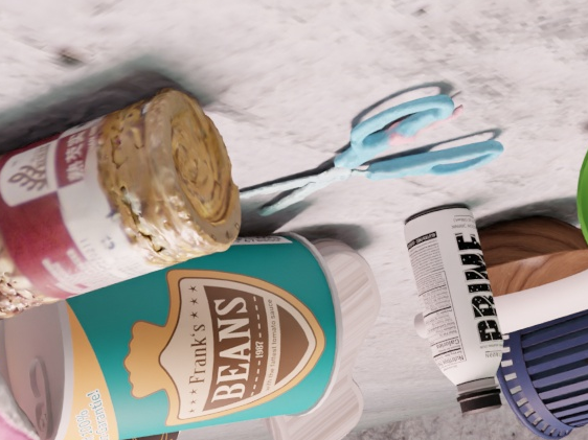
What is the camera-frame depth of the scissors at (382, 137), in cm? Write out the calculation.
Edges: (239, 193), (497, 130)
Physical span parallel to the image plane ≈ 12.0 cm
Span in pixels = √((497 - 239)² + (193 - 130)²) = 266 px
Focal length ≈ 960 px
Depth = focal length · physical span / span in pixels = 960 · 12.0 / 266 = 43.3 cm
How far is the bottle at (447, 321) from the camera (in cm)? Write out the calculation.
Edges: (434, 206), (477, 410)
Physical span parallel to the image plane ≈ 11.8 cm
Span in pixels = √((477 - 434)² + (410 - 206)²) = 208 px
Depth = focal length · physical span / span in pixels = 960 · 11.8 / 208 = 54.5 cm
